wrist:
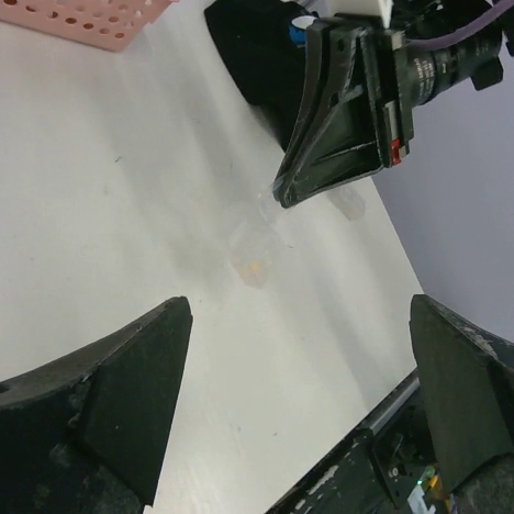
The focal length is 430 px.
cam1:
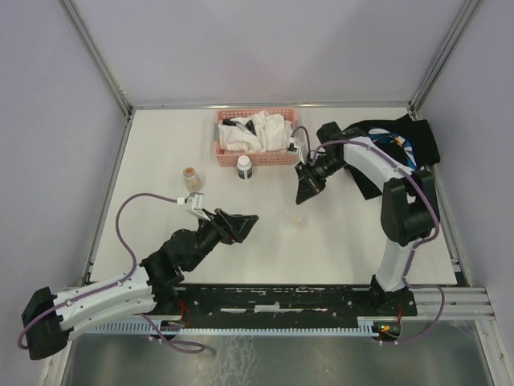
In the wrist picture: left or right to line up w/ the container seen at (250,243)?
The answer is left.

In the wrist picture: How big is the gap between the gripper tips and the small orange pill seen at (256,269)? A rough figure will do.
Around 287 mm to the small orange pill seen at (256,269).

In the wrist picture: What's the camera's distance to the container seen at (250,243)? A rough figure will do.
441 mm, roughly.

